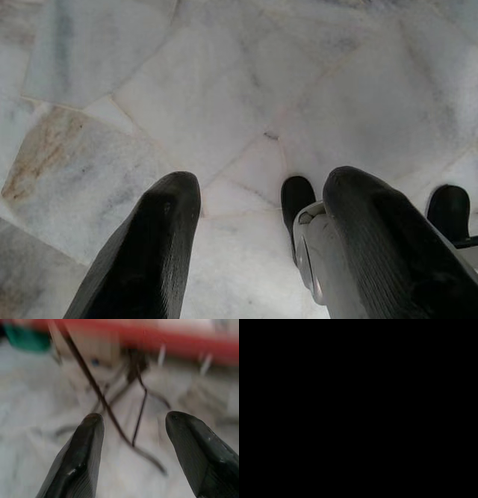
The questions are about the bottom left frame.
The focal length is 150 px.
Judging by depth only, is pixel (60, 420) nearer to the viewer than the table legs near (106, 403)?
No.

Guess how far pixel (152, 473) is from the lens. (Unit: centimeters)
77.6 centimeters.

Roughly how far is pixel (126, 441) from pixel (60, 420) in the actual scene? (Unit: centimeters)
46.4 centimeters.

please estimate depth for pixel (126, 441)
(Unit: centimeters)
70.8 centimeters.

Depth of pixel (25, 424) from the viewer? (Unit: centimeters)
89.6 centimeters.

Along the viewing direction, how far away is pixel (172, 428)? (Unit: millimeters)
93 millimeters.

